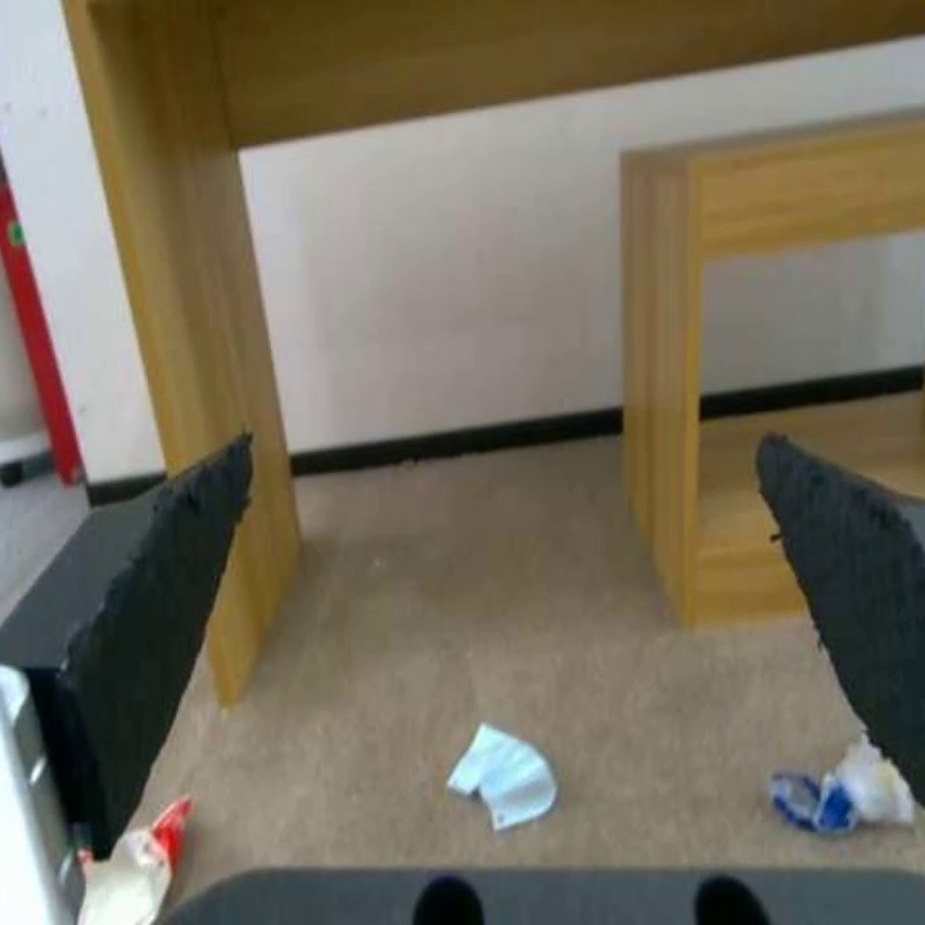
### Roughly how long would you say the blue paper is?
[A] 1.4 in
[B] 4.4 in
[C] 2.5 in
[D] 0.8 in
B

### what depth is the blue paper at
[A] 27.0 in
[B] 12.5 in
A

